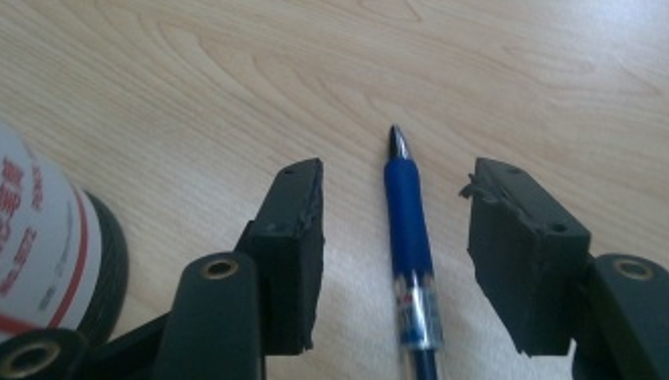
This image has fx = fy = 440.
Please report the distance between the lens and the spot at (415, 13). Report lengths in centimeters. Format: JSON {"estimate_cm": 19.2}
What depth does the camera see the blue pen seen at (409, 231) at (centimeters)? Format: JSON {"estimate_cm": 13.2}
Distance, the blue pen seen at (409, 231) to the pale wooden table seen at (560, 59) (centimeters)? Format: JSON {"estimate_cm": 10.4}
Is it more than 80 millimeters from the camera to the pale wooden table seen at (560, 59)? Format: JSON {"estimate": true}
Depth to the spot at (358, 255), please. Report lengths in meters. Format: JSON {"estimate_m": 0.140}
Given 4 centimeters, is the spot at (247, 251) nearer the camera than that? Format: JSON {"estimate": false}
